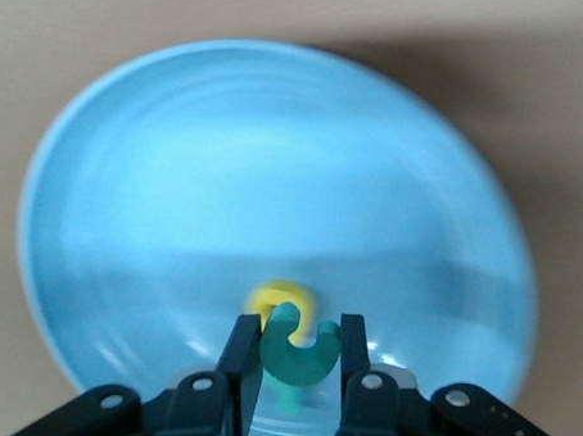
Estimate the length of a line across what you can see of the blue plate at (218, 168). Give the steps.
Real size ~ 18.9 cm
Opposite edges: (19, 218), (516, 221)
Apparent size = sqrt((516 - 19)**2 + (221 - 218)**2) = 497 px
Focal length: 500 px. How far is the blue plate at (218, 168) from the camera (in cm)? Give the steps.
Distance from the camera = focal length * real size / apparent size = 500 * 18.9 / 497 = 19.0 cm
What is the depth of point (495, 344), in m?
0.184
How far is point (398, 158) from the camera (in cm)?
18.2
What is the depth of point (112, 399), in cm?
10.8
